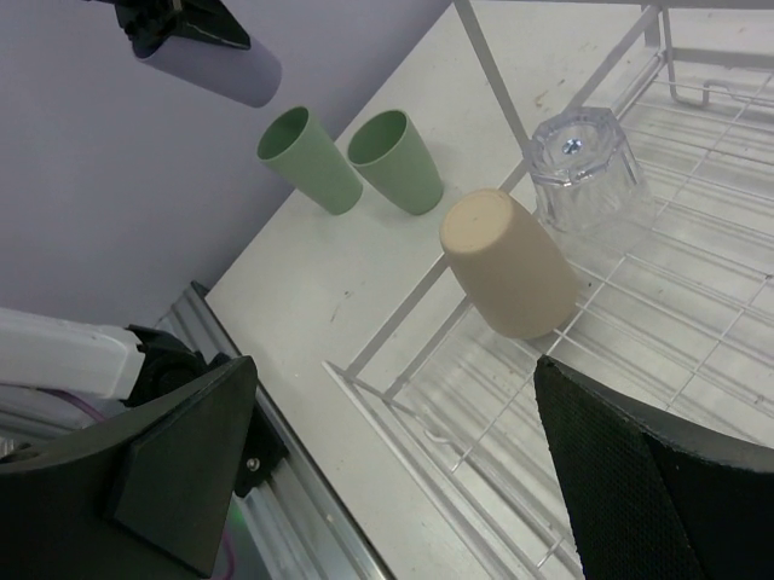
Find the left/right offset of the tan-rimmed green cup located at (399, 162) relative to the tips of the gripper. Right 4 millimetres
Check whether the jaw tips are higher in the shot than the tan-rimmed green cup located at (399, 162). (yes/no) No
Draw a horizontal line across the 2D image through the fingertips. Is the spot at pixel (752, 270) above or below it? Above
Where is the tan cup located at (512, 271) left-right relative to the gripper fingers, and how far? Right 75 millimetres
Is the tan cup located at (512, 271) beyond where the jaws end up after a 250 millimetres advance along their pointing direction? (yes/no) No
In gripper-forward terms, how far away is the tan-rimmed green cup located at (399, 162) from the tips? 336 millimetres
